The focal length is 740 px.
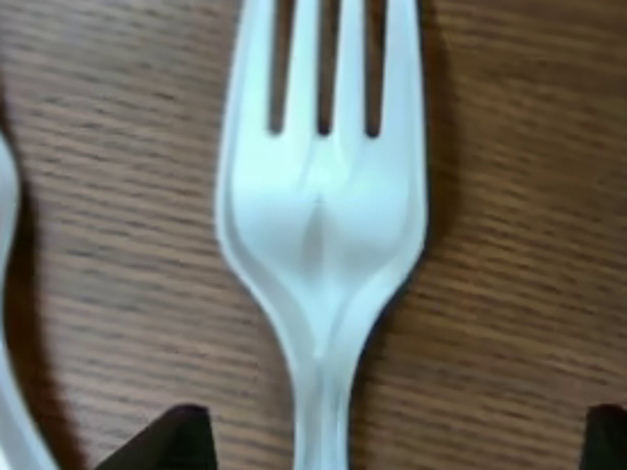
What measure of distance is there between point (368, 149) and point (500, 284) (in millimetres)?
35

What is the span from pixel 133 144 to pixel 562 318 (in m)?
0.072

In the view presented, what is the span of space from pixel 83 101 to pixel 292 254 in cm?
4.1

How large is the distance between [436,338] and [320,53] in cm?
4.8

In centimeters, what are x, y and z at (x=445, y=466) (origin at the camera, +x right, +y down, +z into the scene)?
(2.2, 3.8, 12.5)

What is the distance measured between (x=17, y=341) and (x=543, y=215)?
0.086 m

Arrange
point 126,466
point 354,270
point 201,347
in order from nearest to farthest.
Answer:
point 126,466, point 354,270, point 201,347

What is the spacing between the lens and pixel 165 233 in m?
0.119

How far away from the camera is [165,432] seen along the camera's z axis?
86mm

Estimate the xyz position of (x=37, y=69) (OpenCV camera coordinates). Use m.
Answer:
(-0.041, -0.025, 0.114)

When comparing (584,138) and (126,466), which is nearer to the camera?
(126,466)

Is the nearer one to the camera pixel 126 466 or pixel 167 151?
pixel 126 466

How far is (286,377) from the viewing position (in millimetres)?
123

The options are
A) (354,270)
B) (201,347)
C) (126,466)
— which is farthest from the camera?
(201,347)

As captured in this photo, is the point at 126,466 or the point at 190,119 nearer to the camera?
the point at 126,466

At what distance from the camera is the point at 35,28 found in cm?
11.3

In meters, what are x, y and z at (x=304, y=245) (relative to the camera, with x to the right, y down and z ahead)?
(-0.001, 0.001, 0.101)

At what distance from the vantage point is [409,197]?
0.098 meters

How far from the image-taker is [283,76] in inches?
4.24

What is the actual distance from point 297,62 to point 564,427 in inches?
2.88

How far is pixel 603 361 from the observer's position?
117 mm

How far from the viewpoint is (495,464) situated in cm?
12.4

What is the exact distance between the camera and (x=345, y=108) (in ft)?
0.324
